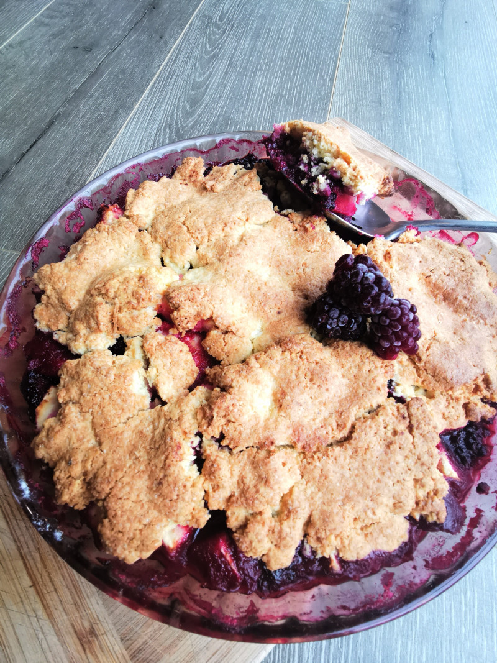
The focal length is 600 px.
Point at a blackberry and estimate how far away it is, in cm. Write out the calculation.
Location: (360, 285)
Endpoints: (336, 264), (387, 307)
Apparent size = √((387 - 336)² + (307 - 264)²) = 67 px
True size ≈ 2.8 cm
Distance = focal length · true size / apparent size = 600 · 2.8 / 67 = 25.1 cm
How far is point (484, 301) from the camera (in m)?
0.291
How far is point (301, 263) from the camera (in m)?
0.288
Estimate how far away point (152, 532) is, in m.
0.239
